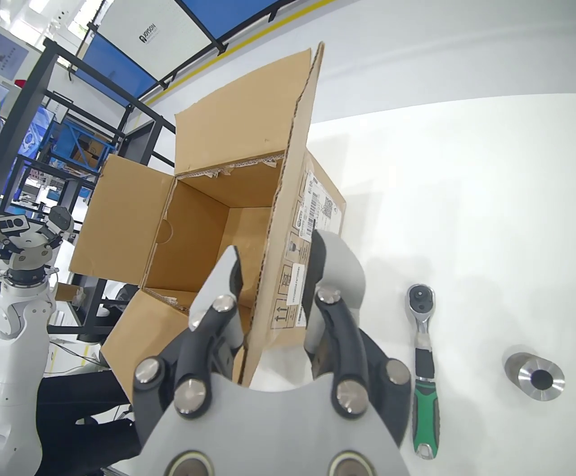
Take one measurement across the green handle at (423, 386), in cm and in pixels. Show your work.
Actual size ≈ 19.6 cm
Edges: (419, 285), (427, 459)
Apparent size = √((427 - 419)² + (459 - 285)²) = 174 px
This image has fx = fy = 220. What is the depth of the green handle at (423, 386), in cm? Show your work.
Distance = focal length × actual size / apparent size = 220 × 19.6 / 174 = 24.8 cm
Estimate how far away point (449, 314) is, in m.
0.264
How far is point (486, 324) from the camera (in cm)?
24.1
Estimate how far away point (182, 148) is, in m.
0.401
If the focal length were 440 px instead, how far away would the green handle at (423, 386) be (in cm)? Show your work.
Distance = focal length × actual size / apparent size = 440 × 19.6 / 174 = 49.6 cm
